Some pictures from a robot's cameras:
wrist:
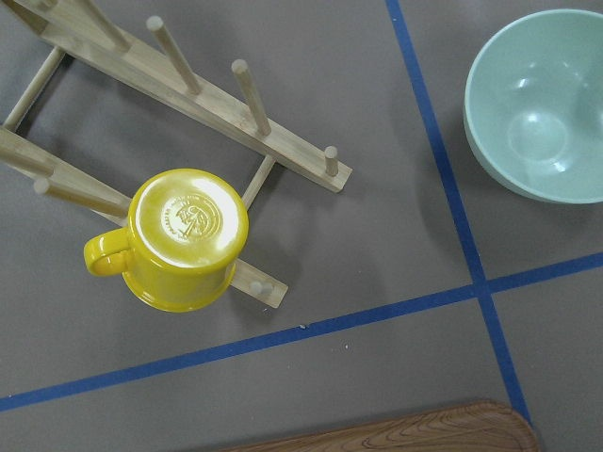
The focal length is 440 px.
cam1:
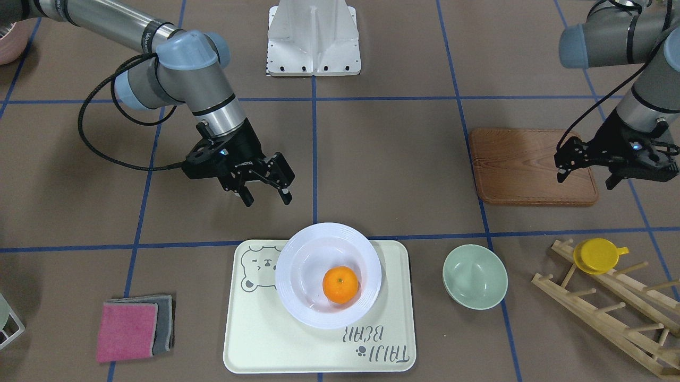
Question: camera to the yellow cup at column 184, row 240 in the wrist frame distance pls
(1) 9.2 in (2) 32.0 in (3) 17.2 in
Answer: 1

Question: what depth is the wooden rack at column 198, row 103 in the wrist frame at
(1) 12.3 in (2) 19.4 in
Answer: 1

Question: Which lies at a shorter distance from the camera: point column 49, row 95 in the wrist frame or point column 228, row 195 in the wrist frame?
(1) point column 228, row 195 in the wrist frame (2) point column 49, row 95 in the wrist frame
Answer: 1

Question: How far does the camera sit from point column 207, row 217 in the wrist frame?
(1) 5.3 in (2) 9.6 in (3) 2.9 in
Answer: 2

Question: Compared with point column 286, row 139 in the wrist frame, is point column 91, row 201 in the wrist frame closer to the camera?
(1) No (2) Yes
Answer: 2

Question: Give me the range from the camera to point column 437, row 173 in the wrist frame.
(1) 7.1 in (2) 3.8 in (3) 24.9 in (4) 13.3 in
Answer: 4

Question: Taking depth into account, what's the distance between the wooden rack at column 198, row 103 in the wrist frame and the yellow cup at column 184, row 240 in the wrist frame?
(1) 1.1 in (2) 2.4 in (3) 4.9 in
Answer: 3

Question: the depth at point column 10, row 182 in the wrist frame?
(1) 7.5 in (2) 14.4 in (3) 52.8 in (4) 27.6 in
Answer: 2

